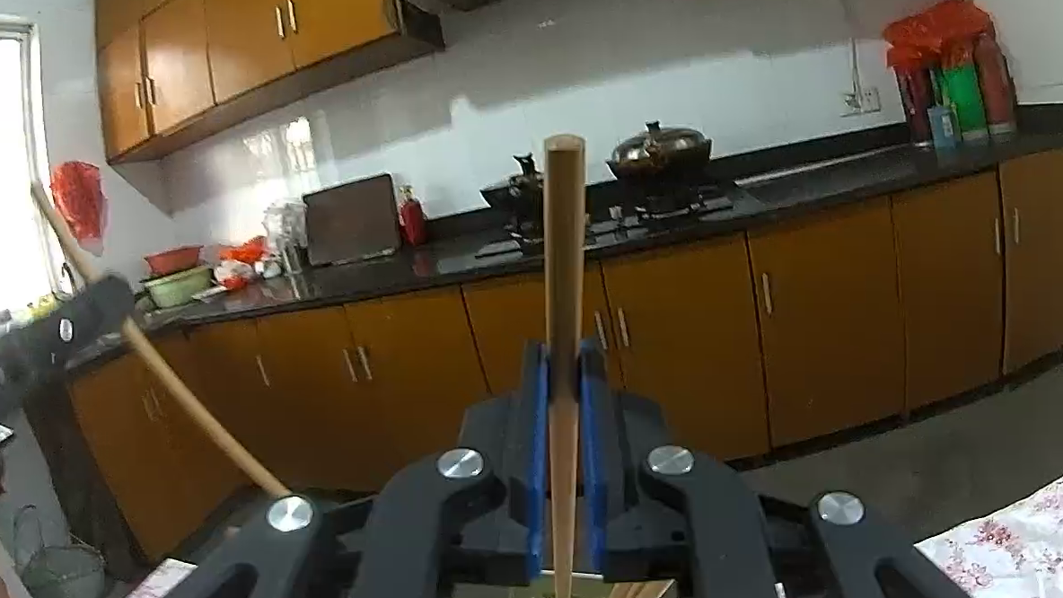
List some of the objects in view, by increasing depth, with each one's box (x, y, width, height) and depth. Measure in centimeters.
wooden cabinet: [892, 172, 111, 237], 124.1 cm
wooden cabinet: [749, 198, 156, 249], 132.5 cm
wooden cabinet: [602, 236, 167, 223], 138.7 cm
wooden cabinet: [462, 263, 159, 132], 144.3 cm
wooden cabinet: [346, 287, 142, 192], 149.9 cm

